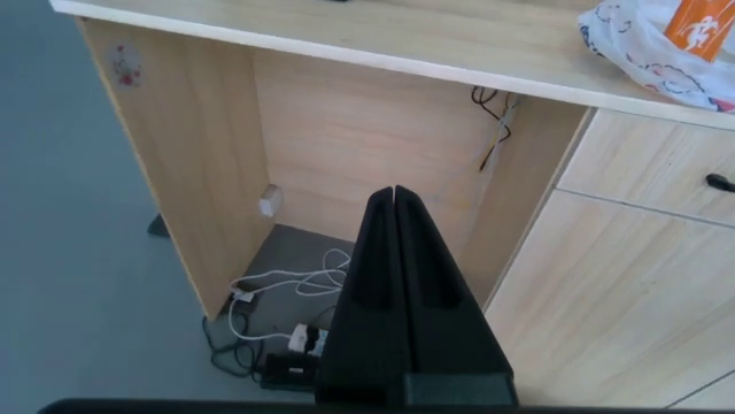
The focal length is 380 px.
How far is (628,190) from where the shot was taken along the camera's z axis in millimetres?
545

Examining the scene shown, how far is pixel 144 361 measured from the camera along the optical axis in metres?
1.158

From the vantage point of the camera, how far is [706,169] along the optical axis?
1.642 ft

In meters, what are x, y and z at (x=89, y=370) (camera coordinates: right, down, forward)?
(-0.836, 0.451, 1.135)

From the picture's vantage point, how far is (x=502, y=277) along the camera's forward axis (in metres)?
0.732

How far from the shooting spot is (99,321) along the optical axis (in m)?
1.237

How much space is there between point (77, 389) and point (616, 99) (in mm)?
1440

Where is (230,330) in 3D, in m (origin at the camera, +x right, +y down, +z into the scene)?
(-0.456, 0.364, 1.232)

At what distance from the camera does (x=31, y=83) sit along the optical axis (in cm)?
209.3

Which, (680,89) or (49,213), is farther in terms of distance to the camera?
(49,213)

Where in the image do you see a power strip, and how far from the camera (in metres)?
[304,339], 1.181 metres

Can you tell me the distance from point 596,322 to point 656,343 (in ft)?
0.380

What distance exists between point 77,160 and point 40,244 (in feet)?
1.547

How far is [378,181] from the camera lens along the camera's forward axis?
4.125 ft

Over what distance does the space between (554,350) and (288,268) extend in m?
0.894

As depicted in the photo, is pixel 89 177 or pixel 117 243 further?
pixel 89 177

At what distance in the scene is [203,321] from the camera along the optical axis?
4.095ft
